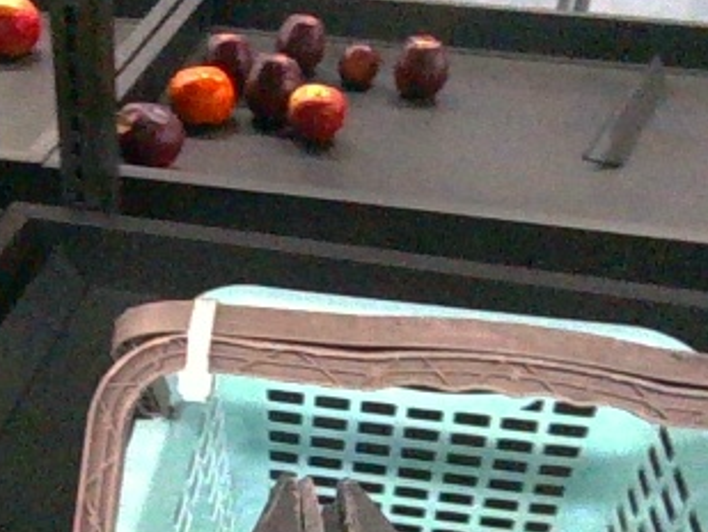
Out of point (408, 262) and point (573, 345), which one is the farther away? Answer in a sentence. Point (408, 262) sits farther back.
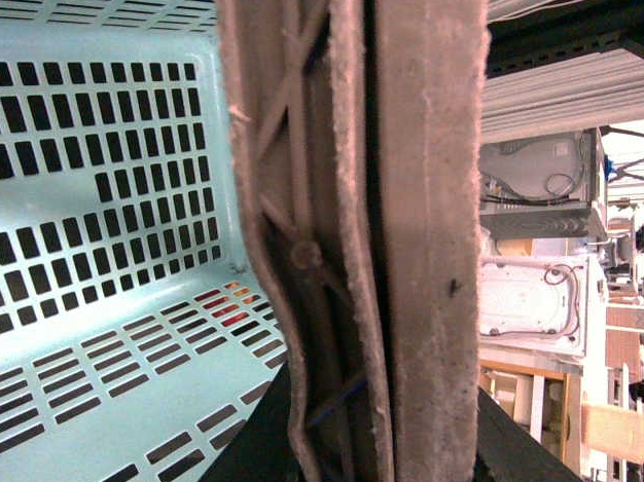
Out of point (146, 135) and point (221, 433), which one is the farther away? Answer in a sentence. Point (146, 135) sits farther back.
